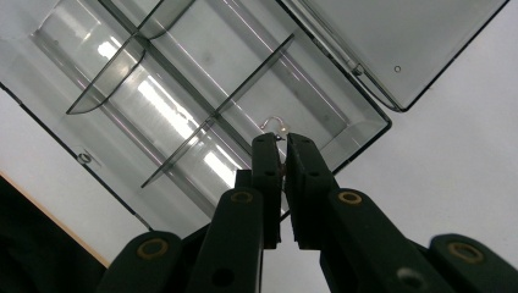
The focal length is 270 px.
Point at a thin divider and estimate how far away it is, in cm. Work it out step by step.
Location: (125, 61)
Endpoints: (81, 112), (144, 39)
Size in pixels = √((144 − 81)² + (112 − 39)²) = 96 px
Actual size ≈ 5.8 cm
Distance = focal length × actual size ÷ size in pixels = 270 × 5.8 ÷ 96 = 16.3 cm
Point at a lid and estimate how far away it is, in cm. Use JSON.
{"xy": [395, 39], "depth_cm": 15.0}
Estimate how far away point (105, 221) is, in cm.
18.4
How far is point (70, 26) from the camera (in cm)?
16.2
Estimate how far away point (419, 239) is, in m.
0.17
